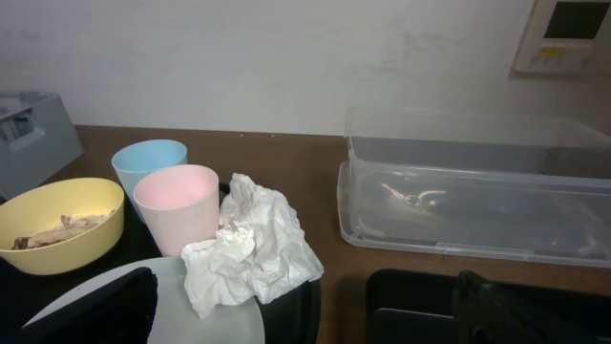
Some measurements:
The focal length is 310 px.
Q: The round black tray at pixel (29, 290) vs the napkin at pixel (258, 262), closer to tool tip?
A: The napkin is the nearer one.
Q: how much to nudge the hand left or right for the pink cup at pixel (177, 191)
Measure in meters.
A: 0.134 metres left or so.
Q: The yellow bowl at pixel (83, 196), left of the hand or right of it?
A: Hmm, left.
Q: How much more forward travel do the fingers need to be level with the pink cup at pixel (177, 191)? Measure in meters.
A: Estimated 0.215 metres.
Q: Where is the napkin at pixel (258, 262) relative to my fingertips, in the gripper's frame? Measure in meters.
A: Using the gripper's own axes, the move from the fingertips to the napkin at pixel (258, 262) is 0.039 metres left, 0.109 metres down and 0.135 metres forward.
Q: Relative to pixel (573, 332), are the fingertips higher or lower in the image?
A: The fingertips are higher in the image.
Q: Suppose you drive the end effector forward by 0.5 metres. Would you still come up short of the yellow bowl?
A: no
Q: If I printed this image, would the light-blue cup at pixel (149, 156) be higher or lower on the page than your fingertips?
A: The light-blue cup at pixel (149, 156) is higher in the image.
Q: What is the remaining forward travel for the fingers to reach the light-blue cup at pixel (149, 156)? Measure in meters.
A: 0.272 metres or so.
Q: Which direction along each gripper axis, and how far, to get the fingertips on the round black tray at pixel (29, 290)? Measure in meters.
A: Move the gripper 0.254 metres left, 0.148 metres down and 0.139 metres forward.
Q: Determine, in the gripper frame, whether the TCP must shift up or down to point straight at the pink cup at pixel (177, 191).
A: In the gripper's frame, the vertical direction toward the pink cup at pixel (177, 191) is down.
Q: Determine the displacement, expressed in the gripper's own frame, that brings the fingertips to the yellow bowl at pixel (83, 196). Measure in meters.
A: Measured from the fingertips in the end effector's frame, the yellow bowl at pixel (83, 196) lies 0.262 metres left, 0.107 metres down and 0.245 metres forward.
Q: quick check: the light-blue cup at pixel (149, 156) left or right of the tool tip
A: I'm going with left.
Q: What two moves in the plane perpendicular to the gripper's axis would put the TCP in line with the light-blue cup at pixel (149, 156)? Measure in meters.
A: The sideways and vertical offset from the gripper's axis to the light-blue cup at pixel (149, 156) is 0.187 metres left and 0.067 metres down.
